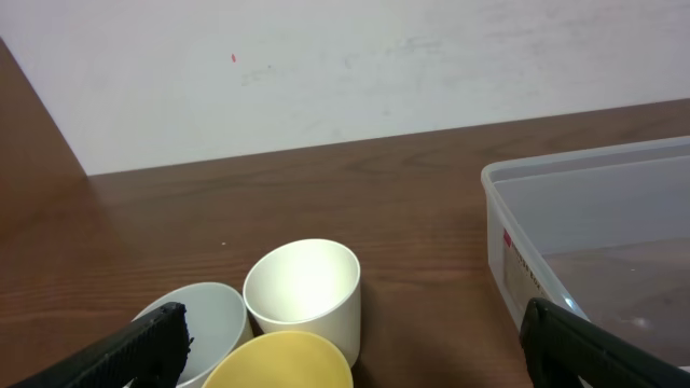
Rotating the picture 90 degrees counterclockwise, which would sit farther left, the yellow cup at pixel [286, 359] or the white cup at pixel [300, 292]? the white cup
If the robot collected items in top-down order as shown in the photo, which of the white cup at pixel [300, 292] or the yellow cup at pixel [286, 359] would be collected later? the yellow cup
